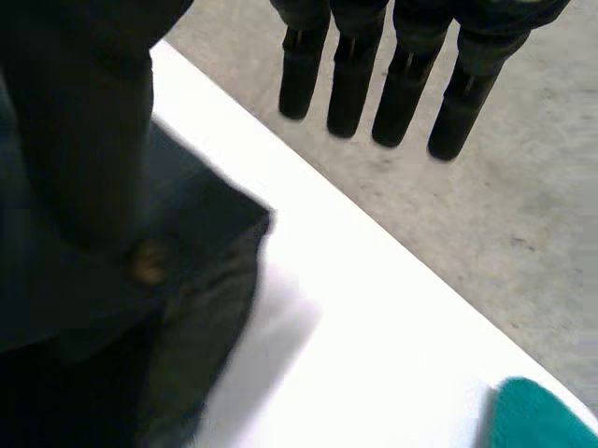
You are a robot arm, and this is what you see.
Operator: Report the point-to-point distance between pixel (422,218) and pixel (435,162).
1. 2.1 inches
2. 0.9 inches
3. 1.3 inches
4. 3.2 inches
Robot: 4
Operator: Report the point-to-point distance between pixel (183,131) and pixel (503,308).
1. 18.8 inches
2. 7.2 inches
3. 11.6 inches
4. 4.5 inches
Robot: 1
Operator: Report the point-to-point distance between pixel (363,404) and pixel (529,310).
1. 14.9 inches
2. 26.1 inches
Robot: 1
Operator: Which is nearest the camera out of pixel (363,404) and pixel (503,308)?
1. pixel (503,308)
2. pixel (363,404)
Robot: 2
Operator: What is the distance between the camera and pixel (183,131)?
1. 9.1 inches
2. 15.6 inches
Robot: 2
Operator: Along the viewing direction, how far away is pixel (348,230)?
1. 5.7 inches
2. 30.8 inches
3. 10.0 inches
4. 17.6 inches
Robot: 4
